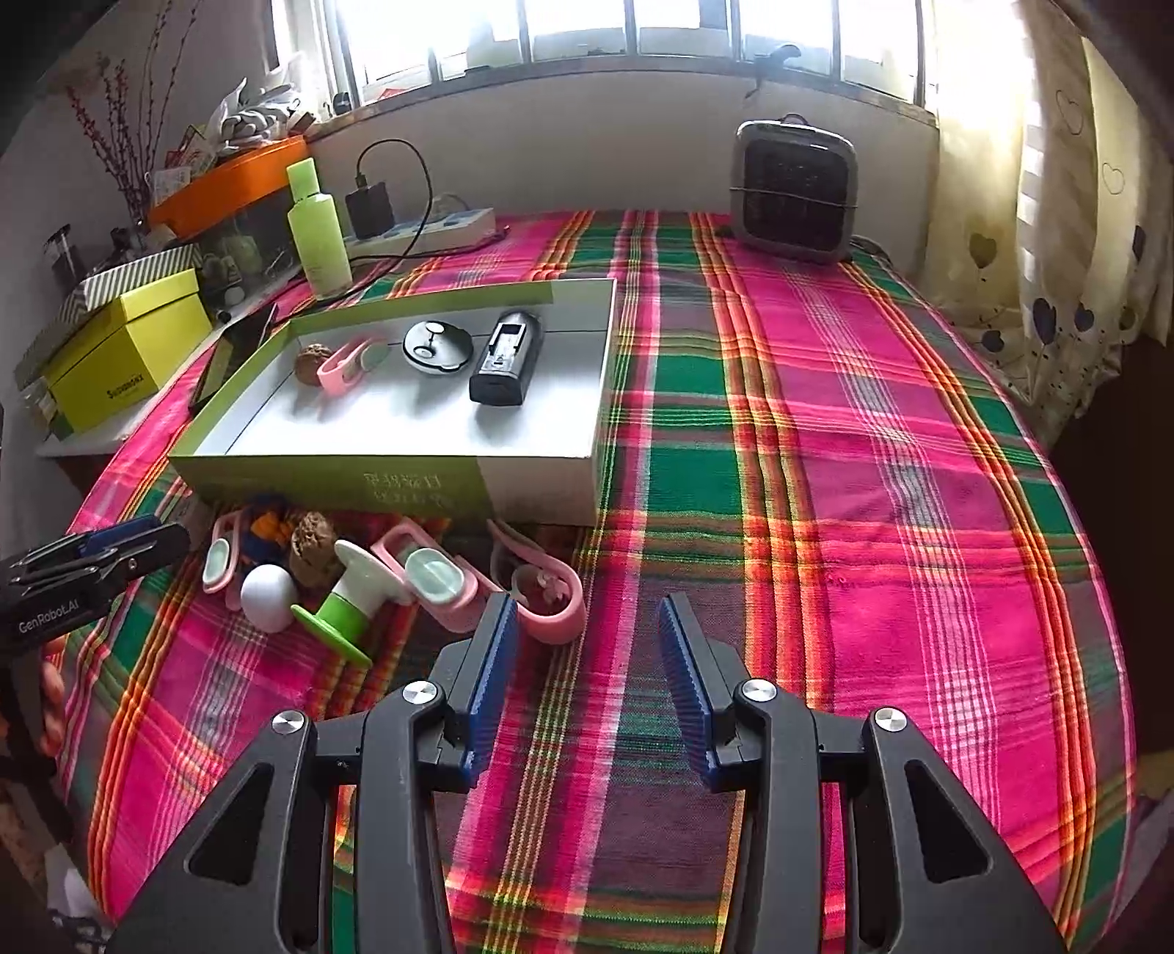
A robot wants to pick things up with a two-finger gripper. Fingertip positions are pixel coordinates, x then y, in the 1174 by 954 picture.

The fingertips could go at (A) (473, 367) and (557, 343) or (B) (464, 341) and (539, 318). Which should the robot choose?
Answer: A

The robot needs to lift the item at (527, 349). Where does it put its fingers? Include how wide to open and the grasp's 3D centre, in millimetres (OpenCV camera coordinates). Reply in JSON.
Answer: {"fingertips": [[462, 373], [567, 360]], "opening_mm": 58, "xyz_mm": [-37, -68, 235]}

